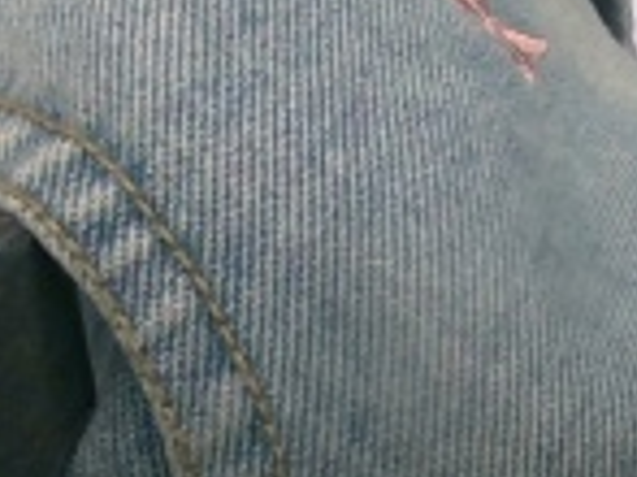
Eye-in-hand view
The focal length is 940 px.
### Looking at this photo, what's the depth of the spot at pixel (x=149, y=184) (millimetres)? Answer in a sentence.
I'd say 91 millimeters.

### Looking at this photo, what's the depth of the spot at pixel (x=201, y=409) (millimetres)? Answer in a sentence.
I'd say 86 millimeters.

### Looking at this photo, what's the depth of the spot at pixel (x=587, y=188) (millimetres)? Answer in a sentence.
I'd say 99 millimeters.

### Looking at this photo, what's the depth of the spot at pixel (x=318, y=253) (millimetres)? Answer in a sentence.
I'd say 88 millimeters.

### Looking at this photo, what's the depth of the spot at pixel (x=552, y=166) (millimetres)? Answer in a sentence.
I'd say 99 millimeters.

